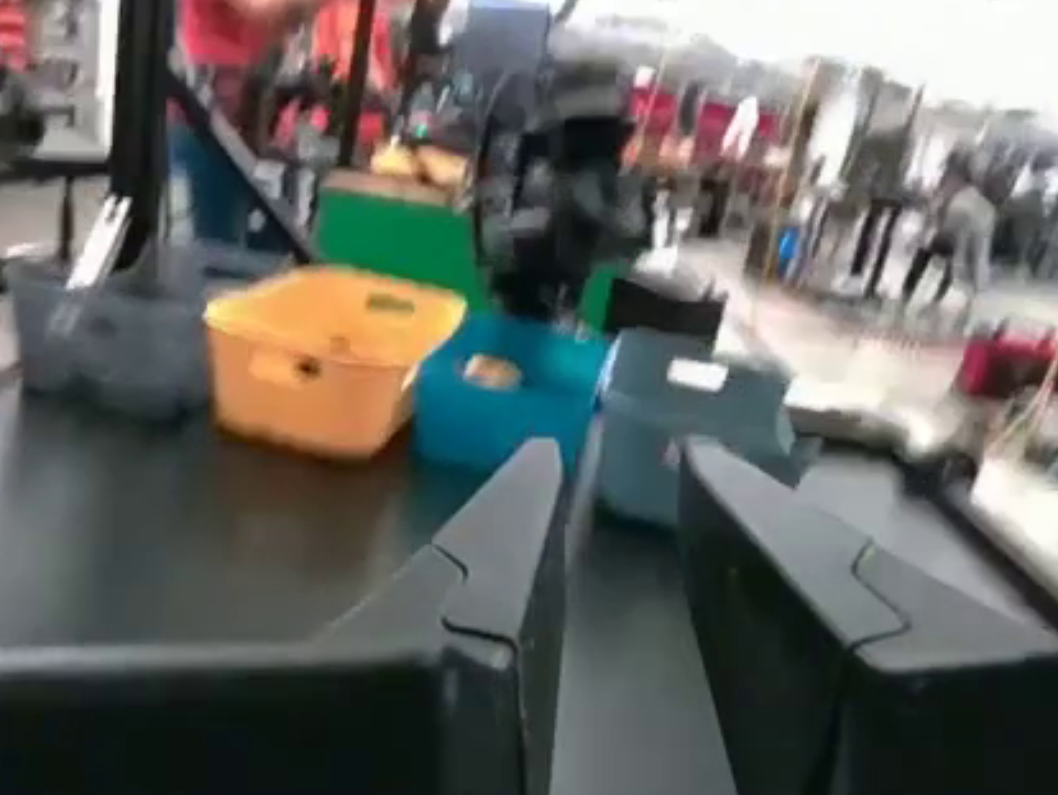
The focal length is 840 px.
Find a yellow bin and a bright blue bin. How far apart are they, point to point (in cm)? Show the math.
Yellow bin: at (361, 333), depth ~ 74.7 cm
Bright blue bin: at (479, 423), depth ~ 56.8 cm
Gap across the image ~ 13.4 cm
Depth gap = 74.7 - 56.8 = 17.9 cm
Straight-line distance = sqrt(gap across the image**2 + depth gap**2) = sqrt(13.4**2 + 17.9**2) = 22.4 cm
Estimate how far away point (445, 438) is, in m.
0.58
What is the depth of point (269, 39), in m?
2.46
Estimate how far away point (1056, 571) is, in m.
0.56
